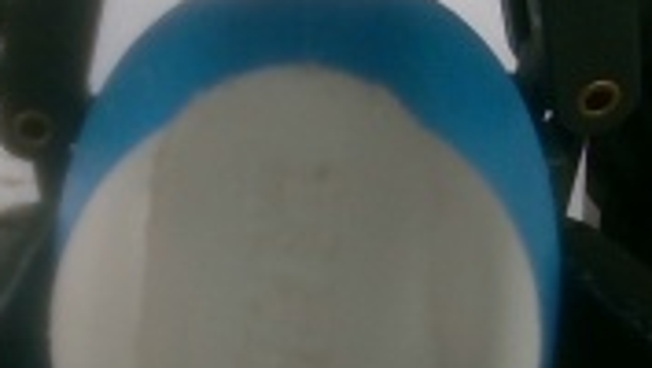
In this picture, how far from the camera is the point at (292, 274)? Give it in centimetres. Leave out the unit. 6.4
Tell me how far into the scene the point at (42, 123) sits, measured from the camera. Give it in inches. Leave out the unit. 3.7
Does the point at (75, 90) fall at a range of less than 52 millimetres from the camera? No
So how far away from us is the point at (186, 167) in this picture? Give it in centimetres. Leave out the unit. 6.4
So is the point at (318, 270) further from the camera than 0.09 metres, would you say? No
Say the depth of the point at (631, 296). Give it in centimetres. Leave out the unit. 8.2
